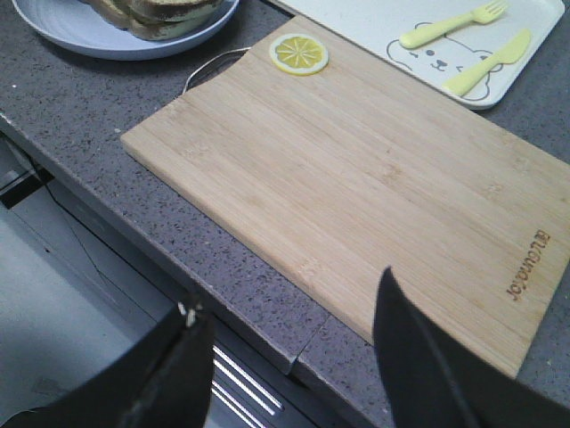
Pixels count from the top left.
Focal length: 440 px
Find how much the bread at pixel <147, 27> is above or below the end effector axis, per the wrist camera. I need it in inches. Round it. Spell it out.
three inches up

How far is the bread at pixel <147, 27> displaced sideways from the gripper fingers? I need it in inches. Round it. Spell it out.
five inches to the left

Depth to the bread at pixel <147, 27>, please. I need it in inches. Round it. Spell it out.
seventeen inches

